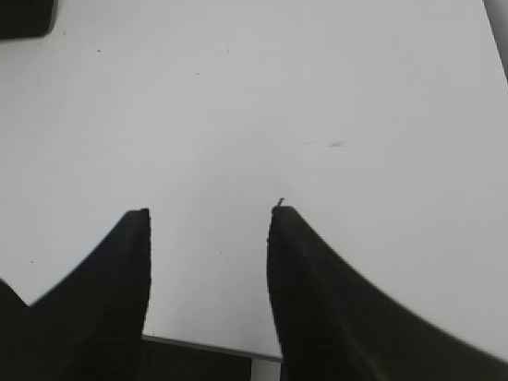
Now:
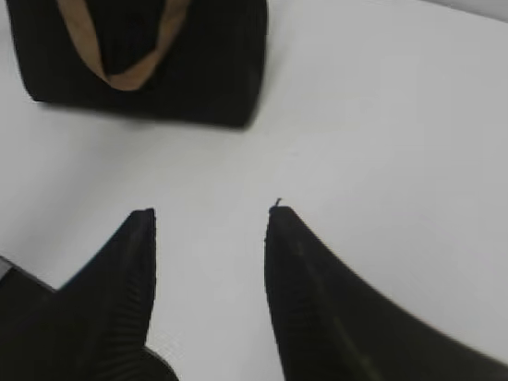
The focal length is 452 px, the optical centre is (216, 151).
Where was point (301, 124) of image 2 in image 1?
[138, 21]
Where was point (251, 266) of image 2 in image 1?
[109, 164]
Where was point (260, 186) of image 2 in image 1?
[106, 88]
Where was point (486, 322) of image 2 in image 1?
[322, 164]
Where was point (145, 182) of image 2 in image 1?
out of view
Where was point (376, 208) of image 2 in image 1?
[220, 88]
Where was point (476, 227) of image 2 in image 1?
[306, 89]
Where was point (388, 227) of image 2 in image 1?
[233, 103]
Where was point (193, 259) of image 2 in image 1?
[46, 171]
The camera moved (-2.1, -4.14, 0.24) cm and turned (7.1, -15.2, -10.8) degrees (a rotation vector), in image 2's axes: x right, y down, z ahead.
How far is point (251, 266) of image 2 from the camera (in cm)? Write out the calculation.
Match in image 1: (109, 164)
Lens distortion: small
With the camera's turn undone = (109, 164) rotated by (-7.1, 15.2, 10.8) degrees = (224, 211)
Parallax in y = 211 - 266 = -55 px
Pixels from centre = 211 - 151 = 60 px
Depth = (focal length * move down - pixels from centre * move ahead) / parallax = (452 * (-4.14) - 60 * 0.24) / (-55) = (-1871.28 - 14.4) / (-55) = -1885.68 / (-55) = 34.3 cm
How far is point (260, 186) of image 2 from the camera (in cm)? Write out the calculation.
Match in image 1: (106, 88)
Lens distortion: small
With the camera's turn undone = (106, 88) rotated by (-7.1, 15.2, 10.8) degrees = (236, 138)
Parallax in y = 138 - 186 = -48 px
Pixels from centre = 138 - 151 = -13 px
Depth = (focal length * move down - pixels from centre * move ahead) / parallax = (452 * (-4.14) - (-13) * 0.24) / (-48) = (-1871.28 - (-3.12)) / (-48) = -1868.16 / (-48) = 38.9 cm
